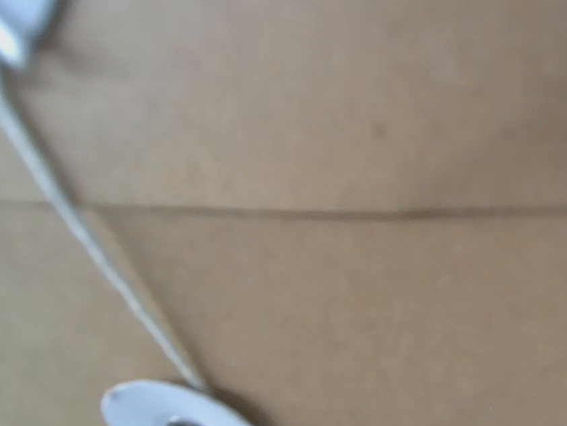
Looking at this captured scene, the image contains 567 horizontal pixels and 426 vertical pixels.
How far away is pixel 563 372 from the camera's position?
51 mm

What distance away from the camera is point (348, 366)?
2.65 inches

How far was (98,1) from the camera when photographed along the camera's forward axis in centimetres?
5.7

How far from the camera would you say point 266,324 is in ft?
0.232

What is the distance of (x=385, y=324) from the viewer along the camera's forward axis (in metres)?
0.060

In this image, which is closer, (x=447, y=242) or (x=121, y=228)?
(x=447, y=242)

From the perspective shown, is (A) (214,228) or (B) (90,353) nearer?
(A) (214,228)

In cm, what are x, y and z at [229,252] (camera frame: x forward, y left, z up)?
(6.6, 0.7, -0.5)

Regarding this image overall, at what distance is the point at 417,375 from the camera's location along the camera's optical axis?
6.2cm

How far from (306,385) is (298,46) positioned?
48 millimetres

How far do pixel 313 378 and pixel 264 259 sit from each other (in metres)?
0.022

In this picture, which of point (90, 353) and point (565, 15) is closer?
point (565, 15)

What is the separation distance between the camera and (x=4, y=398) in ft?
0.383

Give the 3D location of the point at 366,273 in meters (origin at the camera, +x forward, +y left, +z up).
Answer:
(0.057, -0.011, -0.007)

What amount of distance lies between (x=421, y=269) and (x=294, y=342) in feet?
0.084

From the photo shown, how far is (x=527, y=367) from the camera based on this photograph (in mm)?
53

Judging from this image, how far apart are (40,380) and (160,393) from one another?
3.3cm

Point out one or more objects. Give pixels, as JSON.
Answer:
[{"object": "string", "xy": [127, 294]}]
